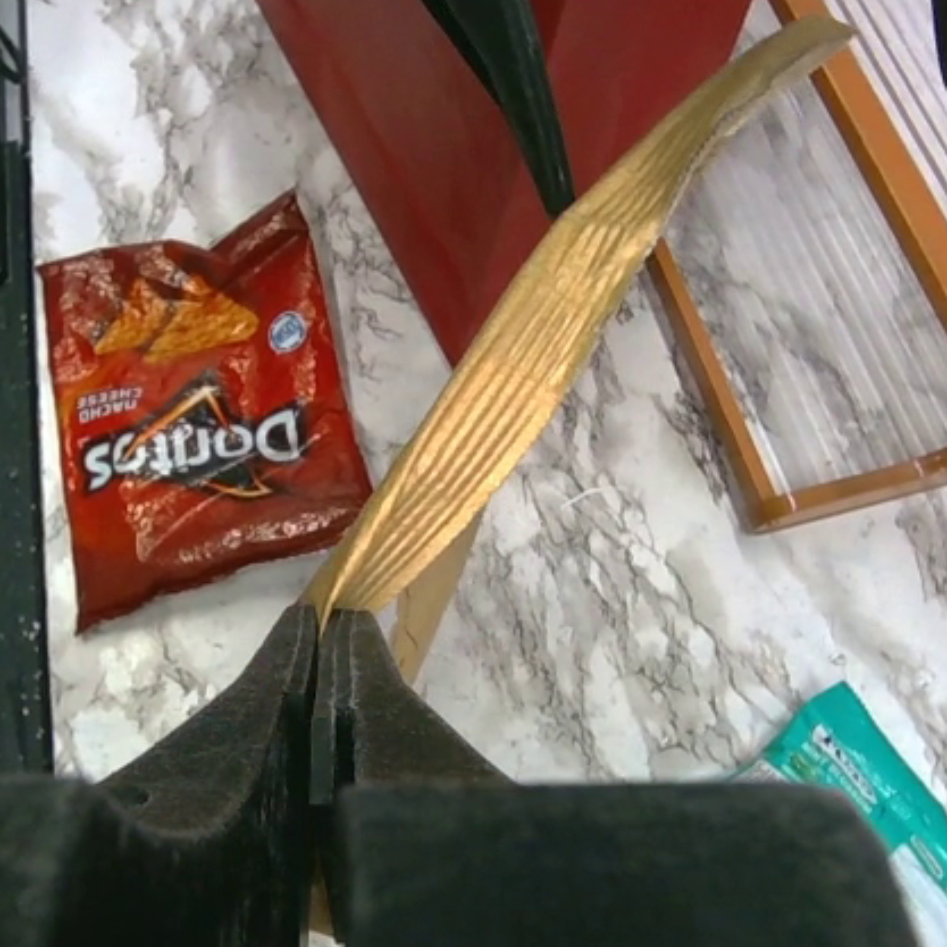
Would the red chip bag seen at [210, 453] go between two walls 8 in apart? Yes
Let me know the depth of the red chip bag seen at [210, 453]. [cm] ~48.6 cm
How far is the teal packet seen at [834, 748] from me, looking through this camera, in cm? ~43.6 cm
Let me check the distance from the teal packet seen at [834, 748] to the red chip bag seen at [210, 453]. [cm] ~35.1 cm
